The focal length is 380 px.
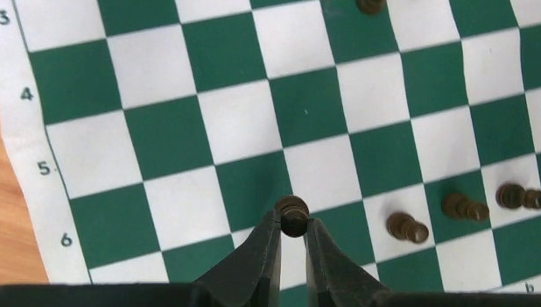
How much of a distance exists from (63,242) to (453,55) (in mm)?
231

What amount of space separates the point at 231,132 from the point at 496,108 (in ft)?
0.503

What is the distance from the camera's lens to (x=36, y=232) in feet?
0.630

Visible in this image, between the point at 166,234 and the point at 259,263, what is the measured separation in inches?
4.63

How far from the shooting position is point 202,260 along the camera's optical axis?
0.198 meters

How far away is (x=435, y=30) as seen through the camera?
21.0cm

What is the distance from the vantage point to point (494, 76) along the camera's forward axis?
0.697 feet

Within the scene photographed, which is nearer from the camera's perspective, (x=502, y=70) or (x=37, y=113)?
(x=37, y=113)

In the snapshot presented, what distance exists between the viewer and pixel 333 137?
0.671 feet

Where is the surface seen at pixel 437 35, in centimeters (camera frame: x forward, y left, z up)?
(21.0, -9.4, 6.6)

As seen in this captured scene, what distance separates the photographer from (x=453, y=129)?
0.210m

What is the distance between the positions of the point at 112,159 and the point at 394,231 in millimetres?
152

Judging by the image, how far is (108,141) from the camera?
195 millimetres

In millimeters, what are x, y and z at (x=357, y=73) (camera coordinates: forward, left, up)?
(206, -48, 43)

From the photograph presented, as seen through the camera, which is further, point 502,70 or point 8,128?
point 502,70

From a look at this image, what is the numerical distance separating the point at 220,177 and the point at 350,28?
4.18 inches

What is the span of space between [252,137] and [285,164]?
23 millimetres

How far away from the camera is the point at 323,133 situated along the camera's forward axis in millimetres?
204

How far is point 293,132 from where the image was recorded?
0.665ft

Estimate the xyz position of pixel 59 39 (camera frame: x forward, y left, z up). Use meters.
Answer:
(0.194, 0.103, 0.055)
